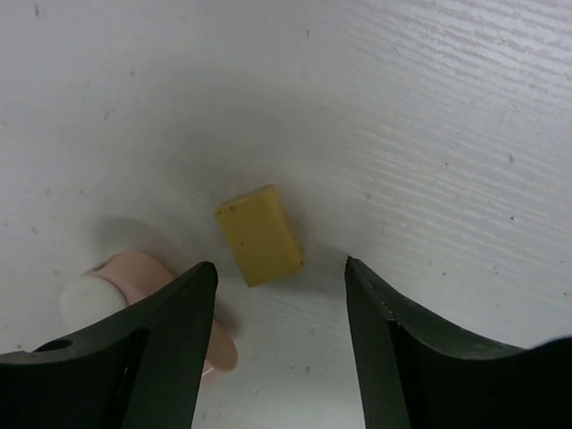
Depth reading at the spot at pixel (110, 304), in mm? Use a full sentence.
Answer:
From the viewpoint of this photo, the spot at pixel (110, 304) is 142mm away.
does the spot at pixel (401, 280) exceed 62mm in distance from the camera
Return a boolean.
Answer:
true
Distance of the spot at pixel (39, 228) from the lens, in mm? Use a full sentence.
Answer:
The distance between the camera and the spot at pixel (39, 228) comes out to 166mm.
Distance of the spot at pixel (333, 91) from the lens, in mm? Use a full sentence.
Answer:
The camera sees the spot at pixel (333, 91) at a depth of 134mm.
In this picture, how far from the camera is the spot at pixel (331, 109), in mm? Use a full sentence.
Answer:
The camera depth at the spot at pixel (331, 109) is 136mm.
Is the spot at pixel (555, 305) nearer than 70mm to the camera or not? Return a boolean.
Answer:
false
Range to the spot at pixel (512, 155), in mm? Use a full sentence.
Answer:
The depth of the spot at pixel (512, 155) is 132mm.
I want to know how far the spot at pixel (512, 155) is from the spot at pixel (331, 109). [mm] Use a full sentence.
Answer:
A string stretched from the spot at pixel (512, 155) to the spot at pixel (331, 109) would measure 63mm.
